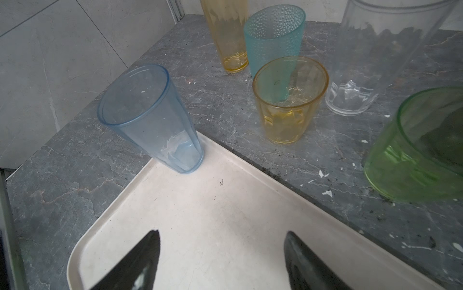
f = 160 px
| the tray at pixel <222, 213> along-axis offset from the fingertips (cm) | 10 |
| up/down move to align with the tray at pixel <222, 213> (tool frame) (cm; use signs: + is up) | -9 |
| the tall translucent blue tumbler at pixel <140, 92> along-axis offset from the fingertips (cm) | 15 |
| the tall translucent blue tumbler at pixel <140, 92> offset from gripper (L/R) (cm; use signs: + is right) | -10 |
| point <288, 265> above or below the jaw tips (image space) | below |
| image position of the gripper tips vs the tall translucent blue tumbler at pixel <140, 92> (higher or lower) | lower |
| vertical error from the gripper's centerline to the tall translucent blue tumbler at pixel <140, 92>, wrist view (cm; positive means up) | 5 |
